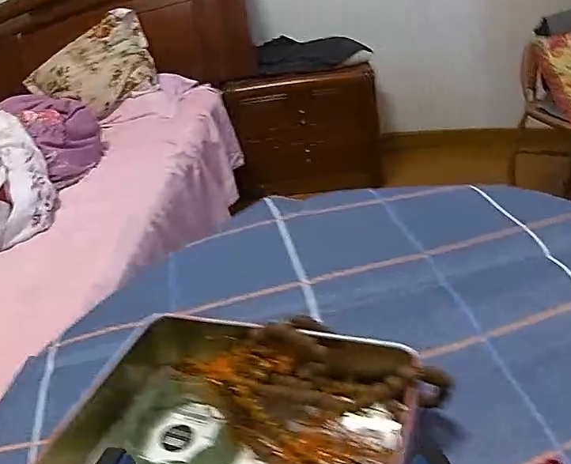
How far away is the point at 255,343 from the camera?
0.231m

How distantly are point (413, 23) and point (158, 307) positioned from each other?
1.961 meters

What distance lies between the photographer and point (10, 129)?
3.430 ft

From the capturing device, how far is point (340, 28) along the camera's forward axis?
1940 mm

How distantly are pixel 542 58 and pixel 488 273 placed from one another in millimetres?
1355

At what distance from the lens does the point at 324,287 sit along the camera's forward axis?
1.085 ft

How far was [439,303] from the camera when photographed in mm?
304

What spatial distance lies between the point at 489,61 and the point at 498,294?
6.648 ft

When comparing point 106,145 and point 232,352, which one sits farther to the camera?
point 106,145

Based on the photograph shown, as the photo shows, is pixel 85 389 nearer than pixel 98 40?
Yes

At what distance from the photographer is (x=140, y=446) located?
22.6cm

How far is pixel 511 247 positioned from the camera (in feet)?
1.130

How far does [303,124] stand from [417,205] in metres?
1.377

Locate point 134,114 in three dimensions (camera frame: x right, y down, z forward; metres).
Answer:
(-0.492, -0.407, 1.540)

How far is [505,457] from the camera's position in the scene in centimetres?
20.1

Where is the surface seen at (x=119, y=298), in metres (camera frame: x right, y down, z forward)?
(-0.126, 0.048, 0.353)

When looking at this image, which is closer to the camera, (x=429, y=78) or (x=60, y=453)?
(x=60, y=453)

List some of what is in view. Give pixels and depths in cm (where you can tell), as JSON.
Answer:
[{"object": "nightstand", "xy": [306, 125], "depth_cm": 174.0}, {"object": "green disc", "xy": [179, 449]}]
